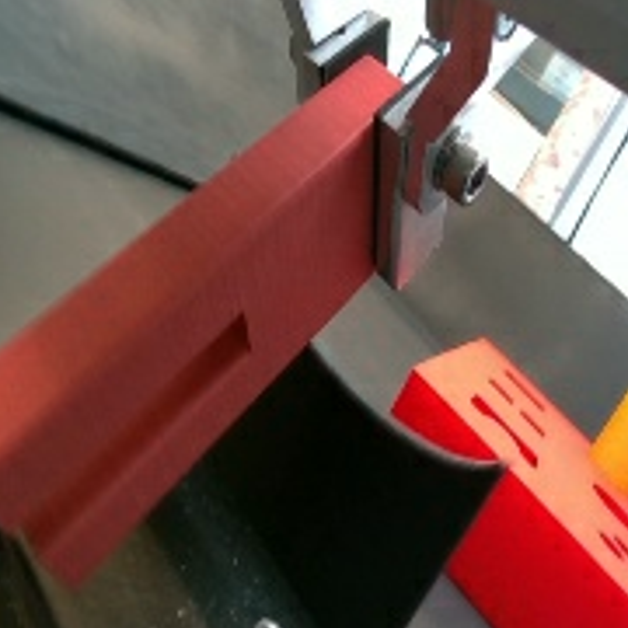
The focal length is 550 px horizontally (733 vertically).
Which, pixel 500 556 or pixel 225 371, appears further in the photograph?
pixel 500 556

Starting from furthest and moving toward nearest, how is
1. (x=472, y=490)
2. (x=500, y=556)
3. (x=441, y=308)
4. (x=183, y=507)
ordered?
(x=441, y=308)
(x=500, y=556)
(x=183, y=507)
(x=472, y=490)

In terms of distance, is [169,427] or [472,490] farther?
[472,490]

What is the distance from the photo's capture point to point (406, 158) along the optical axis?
12.0 cm

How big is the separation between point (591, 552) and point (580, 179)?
1.592 feet

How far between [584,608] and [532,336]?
34.3 cm

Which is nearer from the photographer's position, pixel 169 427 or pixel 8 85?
pixel 169 427

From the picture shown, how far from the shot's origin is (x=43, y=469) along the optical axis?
3.77 inches

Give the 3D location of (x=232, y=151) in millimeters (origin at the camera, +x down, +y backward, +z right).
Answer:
(-100, -455, -67)

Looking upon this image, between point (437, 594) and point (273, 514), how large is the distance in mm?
101

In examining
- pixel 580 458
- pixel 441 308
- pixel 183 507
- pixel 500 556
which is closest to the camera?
pixel 183 507

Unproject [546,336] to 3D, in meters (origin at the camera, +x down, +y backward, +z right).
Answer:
(0.017, -0.538, 0.236)

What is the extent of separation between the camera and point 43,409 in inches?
3.62

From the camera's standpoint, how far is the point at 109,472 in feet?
0.365

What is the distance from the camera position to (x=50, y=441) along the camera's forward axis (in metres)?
0.094

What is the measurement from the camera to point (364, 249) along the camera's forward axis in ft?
0.456

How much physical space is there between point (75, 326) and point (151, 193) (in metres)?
0.276

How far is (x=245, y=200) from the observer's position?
112 mm

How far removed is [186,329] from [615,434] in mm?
360

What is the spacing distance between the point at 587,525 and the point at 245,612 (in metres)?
0.184

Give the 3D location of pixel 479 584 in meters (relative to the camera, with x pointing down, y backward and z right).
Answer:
(0.094, -0.246, 0.077)

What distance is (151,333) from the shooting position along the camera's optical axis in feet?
0.329

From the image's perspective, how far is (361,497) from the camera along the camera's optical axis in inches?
6.26
